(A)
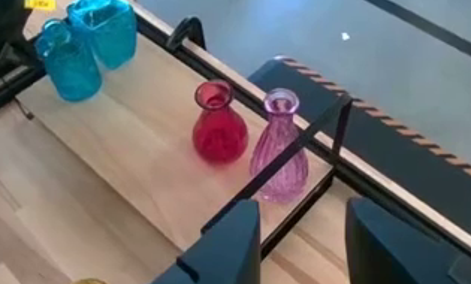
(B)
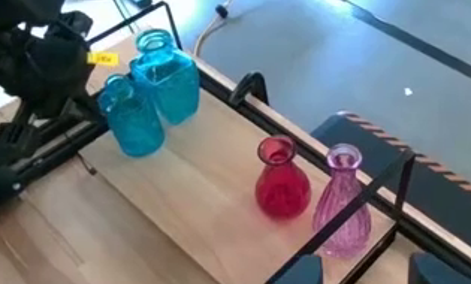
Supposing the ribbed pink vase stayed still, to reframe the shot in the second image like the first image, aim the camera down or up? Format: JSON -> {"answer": "down"}
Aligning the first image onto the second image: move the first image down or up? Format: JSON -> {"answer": "down"}
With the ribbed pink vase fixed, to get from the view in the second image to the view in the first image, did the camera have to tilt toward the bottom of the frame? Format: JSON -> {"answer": "yes"}
